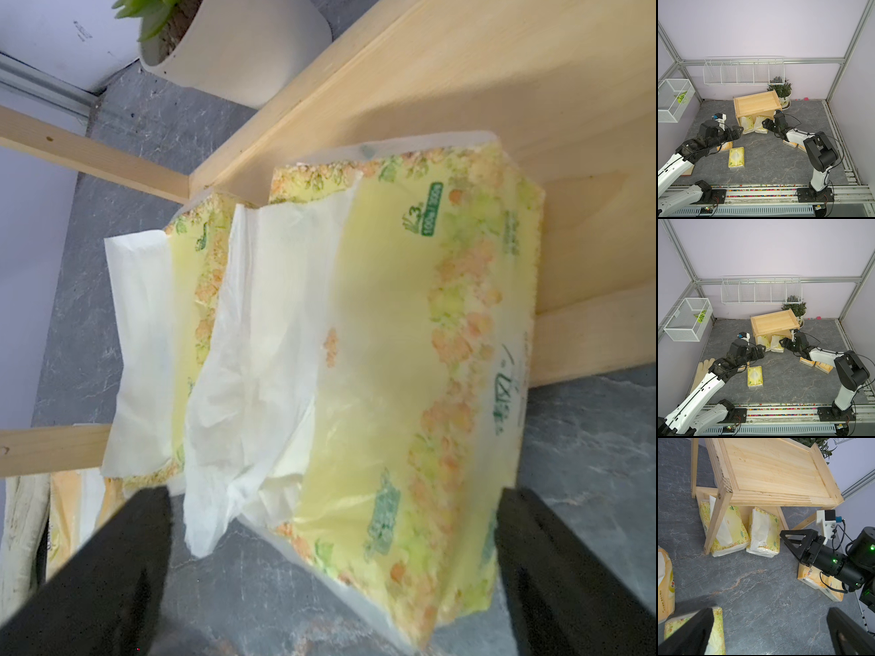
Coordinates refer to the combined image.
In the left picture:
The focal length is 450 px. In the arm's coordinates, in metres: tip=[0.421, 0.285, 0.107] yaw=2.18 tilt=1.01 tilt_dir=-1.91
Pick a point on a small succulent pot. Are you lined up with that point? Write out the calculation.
Small succulent pot: at (233, 14)
Spot straight below the gripper: (406, 500)
Error right in the image ≈ -0.090 m
Error up in the image ≈ 0.199 m
Image right, in the arm's axes = (cos(yaw), sin(yaw)) = (cos(2.18), sin(2.18)) = (-0.572, 0.820)
Image up, in the arm's axes = (-sin(yaw), cos(yaw)) = (-0.820, -0.572)
Move = error right * image right + error up * image up = -0.090 * (-0.572, 0.820) + 0.199 * (-0.820, -0.572) = (-0.112, -0.188) m
New position = tip + move = (0.421, 0.285) + (-0.112, -0.188) = (0.309, 0.097) m
Distance to move = sqrt((-0.112)^2 + (-0.188)^2) = 0.219 m
Lined up (within 0.02 m)? 0.219 >= 0.02, so no
